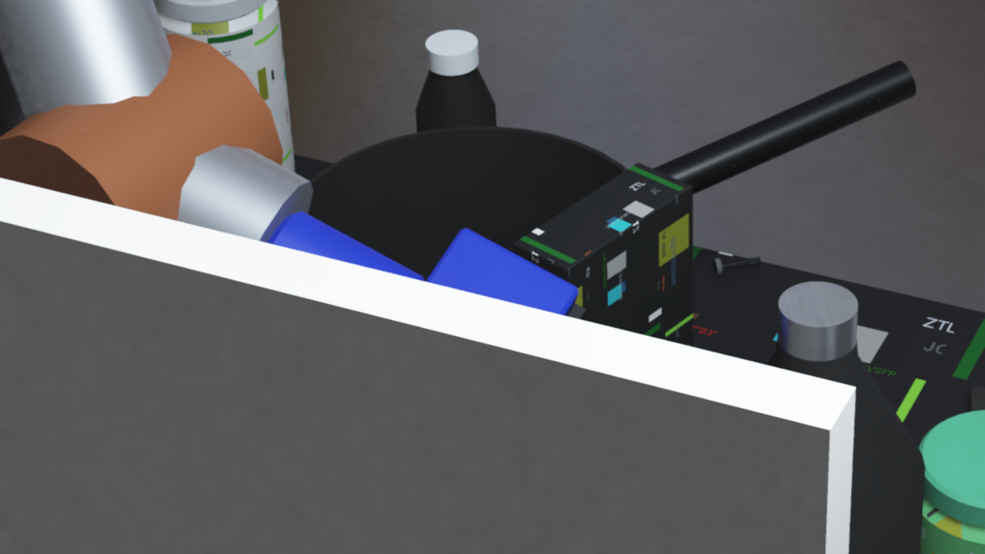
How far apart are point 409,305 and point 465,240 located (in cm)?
37.8

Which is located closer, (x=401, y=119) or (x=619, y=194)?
(x=619, y=194)

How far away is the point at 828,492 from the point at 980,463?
54.3 centimetres

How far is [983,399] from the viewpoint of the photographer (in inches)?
56.93

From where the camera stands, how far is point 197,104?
111.8cm

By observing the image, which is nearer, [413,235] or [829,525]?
[829,525]

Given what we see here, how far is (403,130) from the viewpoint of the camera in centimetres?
342.1

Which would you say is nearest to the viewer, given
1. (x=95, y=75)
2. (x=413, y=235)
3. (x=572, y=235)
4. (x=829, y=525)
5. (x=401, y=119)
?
(x=829, y=525)

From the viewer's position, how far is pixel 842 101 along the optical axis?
57.63 inches

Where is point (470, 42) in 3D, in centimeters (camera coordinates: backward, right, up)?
(-151.9, -1.3, 13.4)

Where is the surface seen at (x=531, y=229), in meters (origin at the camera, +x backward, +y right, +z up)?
(-1.525, 0.022, 0.027)

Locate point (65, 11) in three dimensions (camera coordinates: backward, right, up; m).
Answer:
(-1.104, -0.178, 0.110)

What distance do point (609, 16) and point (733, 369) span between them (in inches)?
116.11

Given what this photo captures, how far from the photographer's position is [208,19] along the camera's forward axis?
1.562 m

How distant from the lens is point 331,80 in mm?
3534

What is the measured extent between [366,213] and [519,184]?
8.9 centimetres

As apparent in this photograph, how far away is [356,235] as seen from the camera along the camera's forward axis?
1.503 meters

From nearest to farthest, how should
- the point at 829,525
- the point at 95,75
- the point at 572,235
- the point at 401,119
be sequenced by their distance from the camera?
the point at 829,525 → the point at 95,75 → the point at 572,235 → the point at 401,119

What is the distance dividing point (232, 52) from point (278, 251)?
81.1 centimetres

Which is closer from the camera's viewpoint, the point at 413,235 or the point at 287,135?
the point at 413,235

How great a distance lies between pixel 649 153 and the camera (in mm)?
3350

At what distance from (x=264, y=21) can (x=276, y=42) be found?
2.3 cm

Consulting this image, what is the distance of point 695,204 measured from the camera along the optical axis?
10.662 feet
